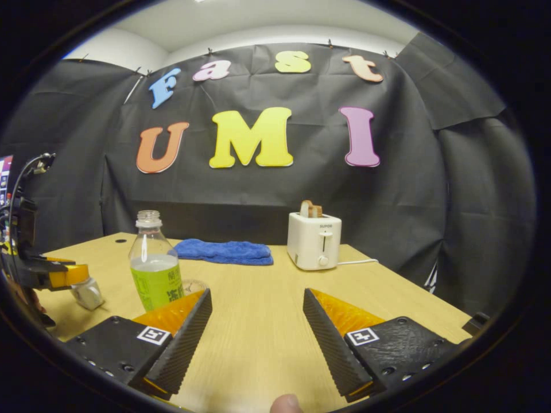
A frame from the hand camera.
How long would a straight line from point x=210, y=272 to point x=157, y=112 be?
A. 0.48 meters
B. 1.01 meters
B. 1.01 meters
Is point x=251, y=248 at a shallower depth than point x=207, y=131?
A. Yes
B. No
A. Yes
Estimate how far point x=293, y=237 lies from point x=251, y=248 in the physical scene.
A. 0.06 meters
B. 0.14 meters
B. 0.14 meters
